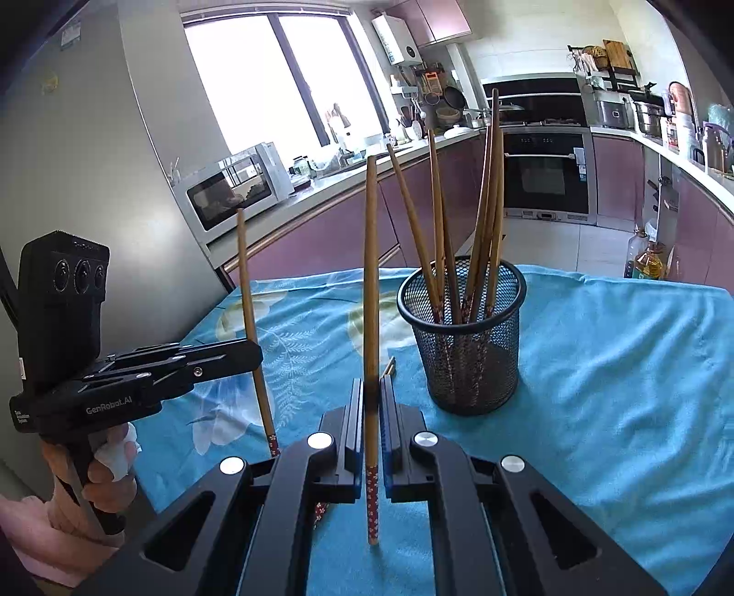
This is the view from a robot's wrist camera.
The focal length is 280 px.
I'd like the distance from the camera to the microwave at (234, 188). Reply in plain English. The camera is 83.7 cm from the microwave at (234, 188).
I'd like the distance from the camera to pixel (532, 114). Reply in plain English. The camera is 158.0 cm from pixel (532, 114).
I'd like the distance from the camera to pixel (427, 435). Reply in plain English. The camera is 8.1 cm from pixel (427, 435).
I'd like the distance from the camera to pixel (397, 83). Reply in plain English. The camera is 170.7 cm from pixel (397, 83).
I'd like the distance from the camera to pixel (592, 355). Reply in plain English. The camera is 19.6 cm from pixel (592, 355).
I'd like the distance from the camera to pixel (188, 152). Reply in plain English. The camera is 93.6 cm from pixel (188, 152).
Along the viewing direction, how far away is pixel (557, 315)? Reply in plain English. Approximately 25.1 cm.
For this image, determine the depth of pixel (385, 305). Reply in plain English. Close to 37.0 cm.
